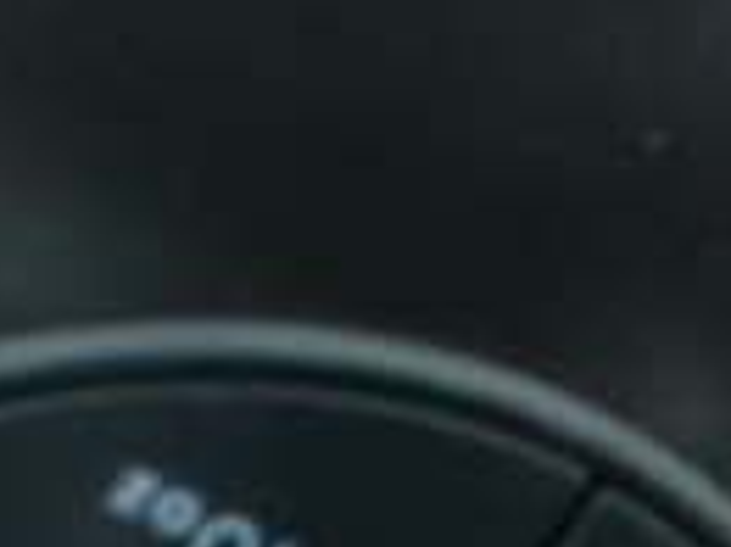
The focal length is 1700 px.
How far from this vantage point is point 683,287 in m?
0.069

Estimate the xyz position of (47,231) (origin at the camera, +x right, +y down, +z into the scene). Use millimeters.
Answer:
(-12, -2, 64)

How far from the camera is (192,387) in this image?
66 millimetres

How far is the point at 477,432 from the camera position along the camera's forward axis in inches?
2.71

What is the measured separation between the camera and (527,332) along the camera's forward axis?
0.224 ft

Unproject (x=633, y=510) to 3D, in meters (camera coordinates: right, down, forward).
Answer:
(0.011, 0.010, 0.071)

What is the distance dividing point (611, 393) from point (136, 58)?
2.4cm

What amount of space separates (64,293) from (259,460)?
0.034ft

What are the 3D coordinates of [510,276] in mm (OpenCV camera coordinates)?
(6, 0, 67)

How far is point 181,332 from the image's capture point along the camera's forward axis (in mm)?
66

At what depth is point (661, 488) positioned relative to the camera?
0.234 feet

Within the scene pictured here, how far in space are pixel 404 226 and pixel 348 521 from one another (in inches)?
0.50

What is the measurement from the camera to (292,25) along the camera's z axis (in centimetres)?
6.3

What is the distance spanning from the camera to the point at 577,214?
6.7 centimetres

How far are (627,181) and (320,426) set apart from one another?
0.015m

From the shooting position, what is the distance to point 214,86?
63mm
